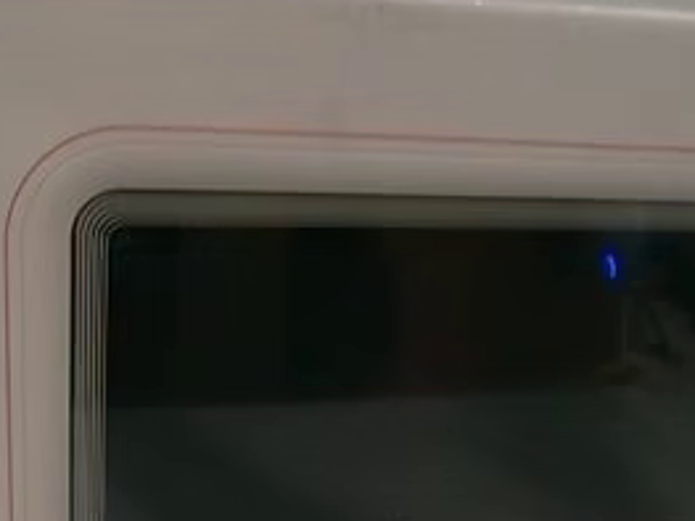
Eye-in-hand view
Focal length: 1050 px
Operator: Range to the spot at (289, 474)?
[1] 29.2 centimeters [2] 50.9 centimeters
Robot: 1
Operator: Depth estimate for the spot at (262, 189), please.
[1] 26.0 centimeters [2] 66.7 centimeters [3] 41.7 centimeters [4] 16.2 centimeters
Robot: 1
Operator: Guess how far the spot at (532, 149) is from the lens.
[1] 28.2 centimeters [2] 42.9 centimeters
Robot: 1
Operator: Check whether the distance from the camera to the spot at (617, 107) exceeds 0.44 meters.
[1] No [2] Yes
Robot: 1
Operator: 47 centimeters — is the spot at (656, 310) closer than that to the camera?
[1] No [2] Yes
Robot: 2
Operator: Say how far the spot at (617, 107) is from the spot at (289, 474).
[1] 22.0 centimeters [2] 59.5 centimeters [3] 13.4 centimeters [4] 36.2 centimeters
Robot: 3
